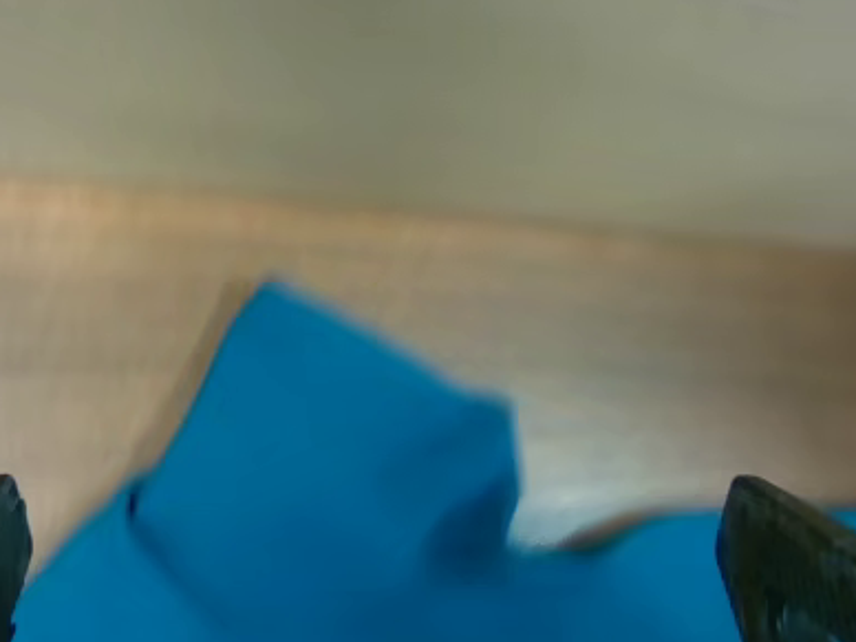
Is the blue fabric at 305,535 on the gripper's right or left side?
left
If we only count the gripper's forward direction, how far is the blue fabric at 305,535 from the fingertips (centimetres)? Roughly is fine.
17
